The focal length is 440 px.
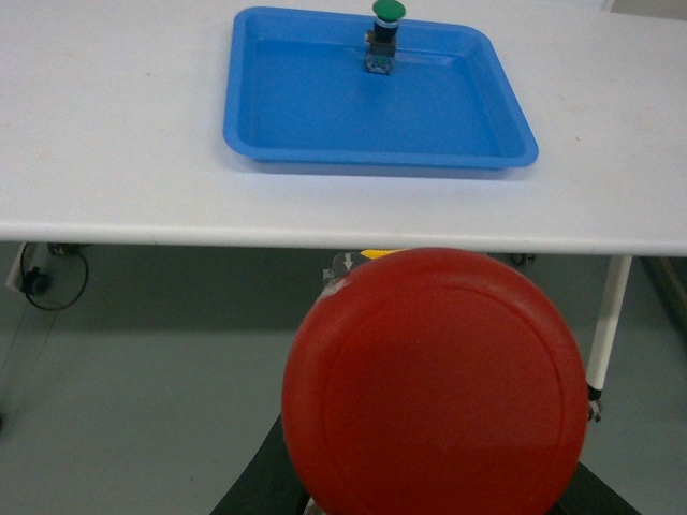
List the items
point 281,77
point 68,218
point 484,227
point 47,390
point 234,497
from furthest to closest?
1. point 47,390
2. point 281,77
3. point 484,227
4. point 68,218
5. point 234,497

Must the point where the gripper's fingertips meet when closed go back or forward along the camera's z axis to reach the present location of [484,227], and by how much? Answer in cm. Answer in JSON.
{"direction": "forward", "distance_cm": 33.1}

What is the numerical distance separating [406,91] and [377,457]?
0.52m

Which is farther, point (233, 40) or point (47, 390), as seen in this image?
point (47, 390)

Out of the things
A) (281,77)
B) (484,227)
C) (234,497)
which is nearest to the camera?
(234,497)

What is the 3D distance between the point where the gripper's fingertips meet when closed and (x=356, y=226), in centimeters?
31.4

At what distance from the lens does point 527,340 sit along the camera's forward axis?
61 millimetres

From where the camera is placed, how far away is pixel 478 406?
0.178ft

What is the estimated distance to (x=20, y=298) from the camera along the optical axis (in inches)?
41.07

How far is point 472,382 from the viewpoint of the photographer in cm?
5.4

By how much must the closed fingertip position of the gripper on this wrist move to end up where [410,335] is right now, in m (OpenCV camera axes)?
(-0.001, -0.014, -0.042)

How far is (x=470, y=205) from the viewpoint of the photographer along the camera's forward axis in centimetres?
44.4

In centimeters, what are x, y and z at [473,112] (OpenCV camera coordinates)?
(14.2, -19.3, 51.9)

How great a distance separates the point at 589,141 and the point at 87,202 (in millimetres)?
552

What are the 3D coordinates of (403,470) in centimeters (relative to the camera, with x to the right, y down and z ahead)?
(0.7, 2.7, 6.0)

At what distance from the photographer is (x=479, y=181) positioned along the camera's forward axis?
1.519ft

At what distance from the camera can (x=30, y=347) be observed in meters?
0.99

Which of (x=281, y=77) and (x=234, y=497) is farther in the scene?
(x=281, y=77)

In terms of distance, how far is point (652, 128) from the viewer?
0.57 meters

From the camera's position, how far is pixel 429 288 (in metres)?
0.06

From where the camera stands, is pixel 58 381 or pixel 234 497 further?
pixel 58 381

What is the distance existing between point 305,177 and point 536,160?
23.9cm

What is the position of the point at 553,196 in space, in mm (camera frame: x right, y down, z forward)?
(214, -83, 470)

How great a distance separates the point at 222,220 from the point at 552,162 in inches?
14.55

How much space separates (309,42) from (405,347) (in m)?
0.57

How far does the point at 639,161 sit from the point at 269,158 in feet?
1.45

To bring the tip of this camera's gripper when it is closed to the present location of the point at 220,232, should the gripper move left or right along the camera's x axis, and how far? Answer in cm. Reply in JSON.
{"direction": "left", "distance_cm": 12.7}
